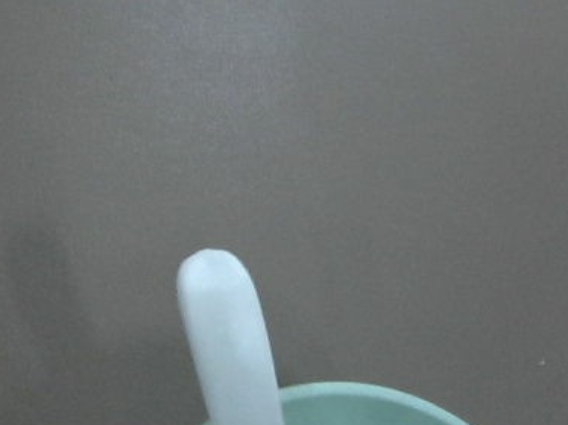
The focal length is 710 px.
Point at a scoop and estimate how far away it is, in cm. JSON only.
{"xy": [214, 287], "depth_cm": 17.0}
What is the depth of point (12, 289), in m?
0.209
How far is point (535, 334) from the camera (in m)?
0.270
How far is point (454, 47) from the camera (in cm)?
31.1
